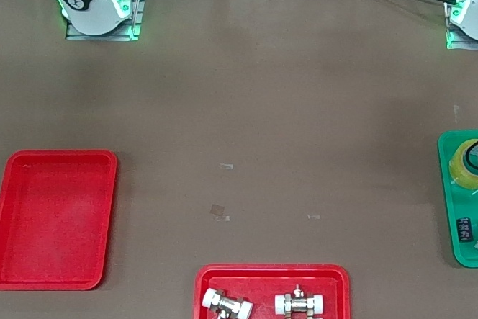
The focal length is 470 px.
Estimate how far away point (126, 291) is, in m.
1.049
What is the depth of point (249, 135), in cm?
117.6
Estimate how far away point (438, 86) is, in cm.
121.5
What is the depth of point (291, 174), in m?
1.144
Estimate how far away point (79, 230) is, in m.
1.094
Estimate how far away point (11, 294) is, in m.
1.039
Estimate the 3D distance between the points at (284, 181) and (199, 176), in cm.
20.7
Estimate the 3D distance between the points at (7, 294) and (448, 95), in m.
1.152
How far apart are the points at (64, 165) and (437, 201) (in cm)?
90.5
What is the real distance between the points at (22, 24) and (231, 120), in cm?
65.7
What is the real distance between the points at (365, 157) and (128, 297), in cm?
64.4
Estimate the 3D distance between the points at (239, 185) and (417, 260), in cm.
45.2
